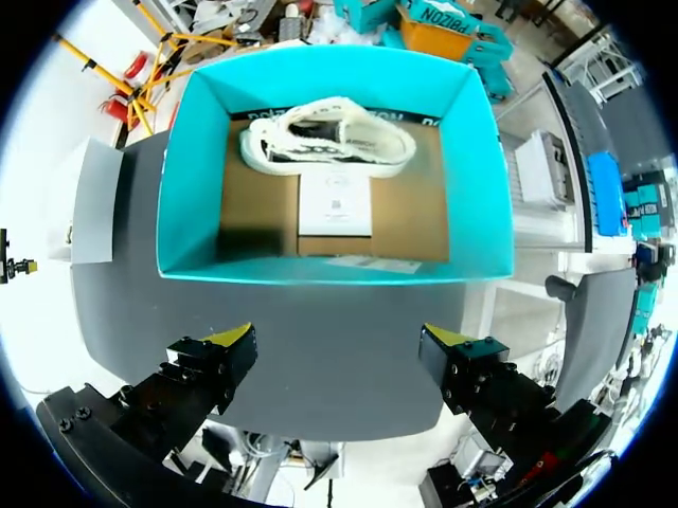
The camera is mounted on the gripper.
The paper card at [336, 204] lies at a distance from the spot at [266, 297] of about 188 mm.
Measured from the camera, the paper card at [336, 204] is 348 mm away.
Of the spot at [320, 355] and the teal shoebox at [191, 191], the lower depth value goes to the teal shoebox at [191, 191].
